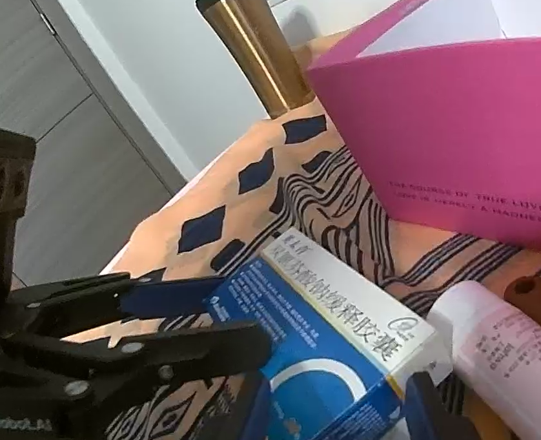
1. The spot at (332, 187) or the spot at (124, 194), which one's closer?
The spot at (332, 187)
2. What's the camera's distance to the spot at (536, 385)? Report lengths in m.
0.09m
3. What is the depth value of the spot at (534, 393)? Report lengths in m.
0.09m
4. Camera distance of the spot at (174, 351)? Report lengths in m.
0.13m
